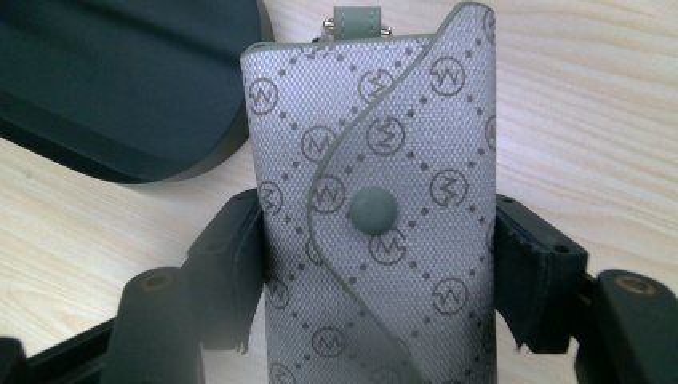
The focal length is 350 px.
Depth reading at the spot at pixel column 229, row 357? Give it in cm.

22.0 centimetres

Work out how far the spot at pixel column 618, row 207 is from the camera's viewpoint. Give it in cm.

19.2 centimetres

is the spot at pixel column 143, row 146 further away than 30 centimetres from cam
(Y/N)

N

